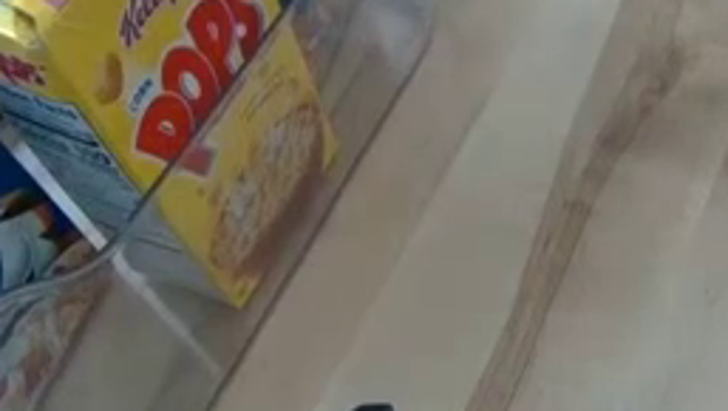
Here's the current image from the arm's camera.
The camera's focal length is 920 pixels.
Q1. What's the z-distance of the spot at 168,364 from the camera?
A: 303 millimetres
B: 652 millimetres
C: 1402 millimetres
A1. A: 303 millimetres

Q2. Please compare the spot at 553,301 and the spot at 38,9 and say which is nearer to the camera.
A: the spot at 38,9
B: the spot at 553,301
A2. A: the spot at 38,9

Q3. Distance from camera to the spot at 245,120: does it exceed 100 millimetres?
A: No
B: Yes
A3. B: Yes

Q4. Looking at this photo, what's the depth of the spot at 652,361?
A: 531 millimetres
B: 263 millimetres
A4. B: 263 millimetres

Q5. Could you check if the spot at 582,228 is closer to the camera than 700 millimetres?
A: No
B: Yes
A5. B: Yes

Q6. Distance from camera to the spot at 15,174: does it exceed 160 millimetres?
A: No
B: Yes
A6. B: Yes

